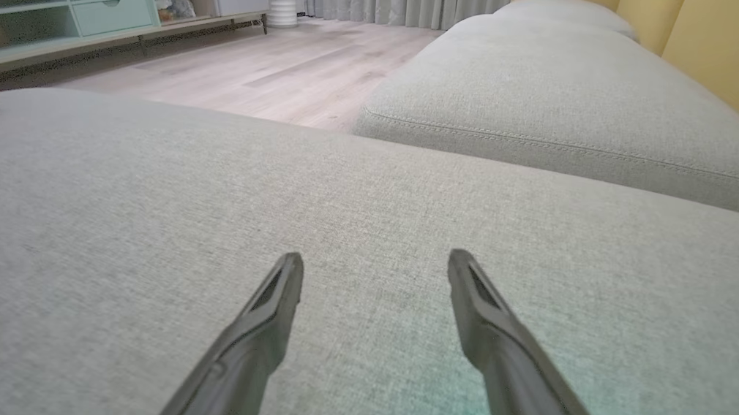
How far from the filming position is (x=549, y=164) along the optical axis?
1.370 feet

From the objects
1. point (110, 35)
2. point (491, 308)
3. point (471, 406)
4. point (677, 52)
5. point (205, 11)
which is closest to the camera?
point (491, 308)

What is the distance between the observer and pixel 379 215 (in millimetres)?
185

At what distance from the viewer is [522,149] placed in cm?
42.6

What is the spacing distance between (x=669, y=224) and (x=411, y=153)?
0.558ft

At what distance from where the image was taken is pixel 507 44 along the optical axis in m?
0.701

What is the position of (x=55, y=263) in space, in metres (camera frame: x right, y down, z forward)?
(-0.134, 0.024, 0.149)

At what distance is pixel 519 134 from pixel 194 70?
194.2 centimetres

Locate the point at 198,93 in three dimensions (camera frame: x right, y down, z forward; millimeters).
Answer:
(-746, -495, 1608)

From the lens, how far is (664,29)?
1.177 metres

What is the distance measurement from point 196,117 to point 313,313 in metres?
0.270

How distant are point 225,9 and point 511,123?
2586mm

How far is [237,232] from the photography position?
0.169 metres

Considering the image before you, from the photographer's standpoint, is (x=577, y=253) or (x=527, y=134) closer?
(x=577, y=253)

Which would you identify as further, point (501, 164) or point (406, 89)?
point (406, 89)

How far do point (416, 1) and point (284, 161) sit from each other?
11.677 ft

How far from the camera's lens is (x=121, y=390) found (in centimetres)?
10.4

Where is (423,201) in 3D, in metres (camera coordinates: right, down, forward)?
(0.030, -0.003, 0.203)

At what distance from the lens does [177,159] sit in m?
0.238

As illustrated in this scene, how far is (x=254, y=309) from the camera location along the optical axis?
86 millimetres

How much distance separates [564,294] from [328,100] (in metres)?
1.542

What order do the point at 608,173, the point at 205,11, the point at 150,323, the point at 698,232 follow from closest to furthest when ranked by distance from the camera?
the point at 150,323 < the point at 698,232 < the point at 608,173 < the point at 205,11

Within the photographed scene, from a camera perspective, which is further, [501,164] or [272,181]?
[501,164]
